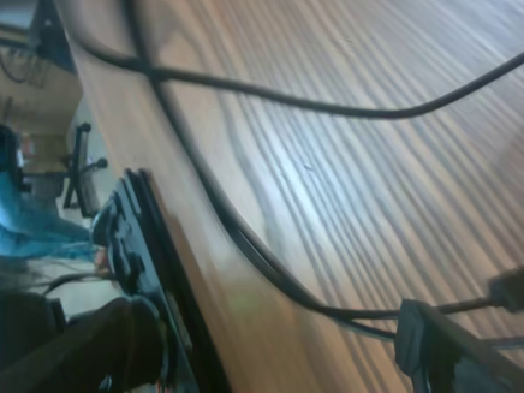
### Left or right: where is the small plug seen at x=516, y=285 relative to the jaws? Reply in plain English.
To grasp the small plug seen at x=516, y=285, the jaws have to slide right.

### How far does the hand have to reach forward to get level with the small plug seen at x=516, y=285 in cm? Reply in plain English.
Counting only the direction the gripper points, the small plug seen at x=516, y=285 is ahead of the jaw tips by 5.3 cm.

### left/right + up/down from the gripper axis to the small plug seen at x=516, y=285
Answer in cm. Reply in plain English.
In the gripper's frame, pointing the fingers straight at the small plug seen at x=516, y=285 calls for a shift of 9.9 cm right and 3.5 cm down.

